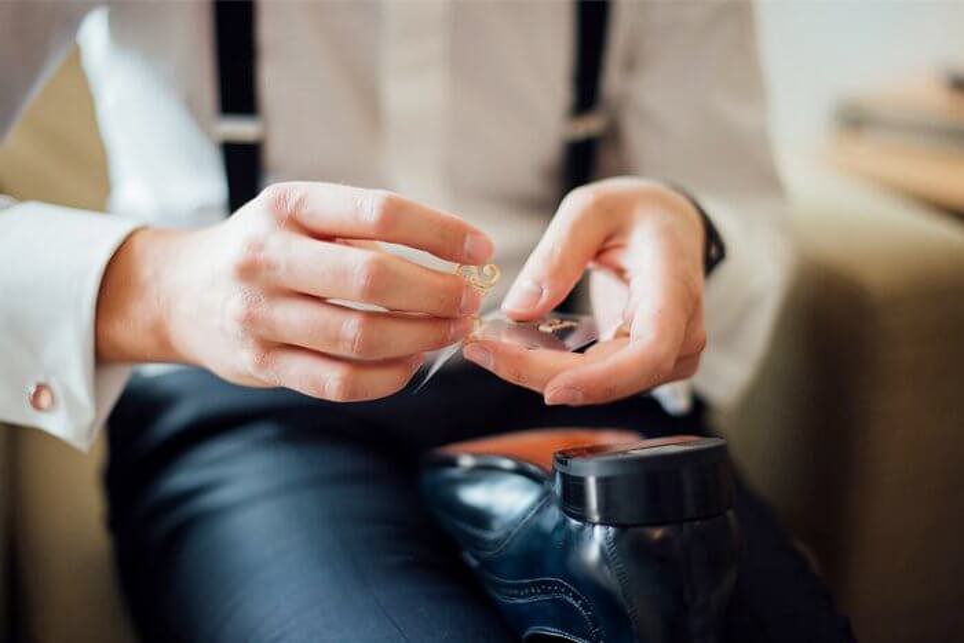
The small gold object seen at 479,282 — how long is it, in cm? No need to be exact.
That's around 3 centimeters.
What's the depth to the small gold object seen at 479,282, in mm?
It's about 610 millimeters away.
